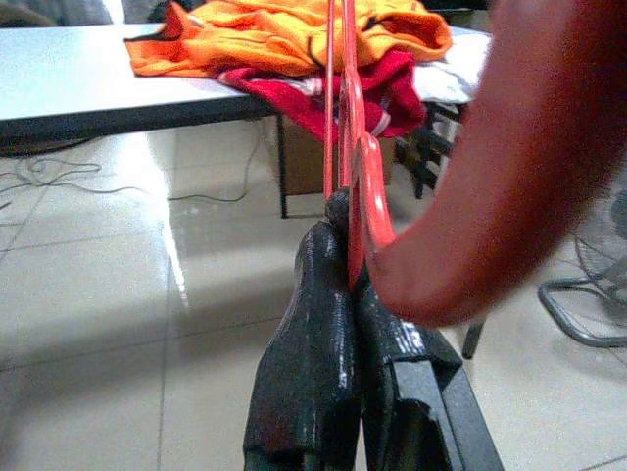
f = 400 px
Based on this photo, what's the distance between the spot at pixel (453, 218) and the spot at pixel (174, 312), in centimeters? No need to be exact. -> 111 centimeters
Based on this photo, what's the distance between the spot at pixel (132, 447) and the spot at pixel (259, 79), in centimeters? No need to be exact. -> 76 centimeters
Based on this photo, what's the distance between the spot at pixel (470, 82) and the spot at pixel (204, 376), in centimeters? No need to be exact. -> 81 centimeters
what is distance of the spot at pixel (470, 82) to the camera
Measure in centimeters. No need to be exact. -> 48 centimeters
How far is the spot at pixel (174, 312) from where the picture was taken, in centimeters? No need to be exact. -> 108 centimeters
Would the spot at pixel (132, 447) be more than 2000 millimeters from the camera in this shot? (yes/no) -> no
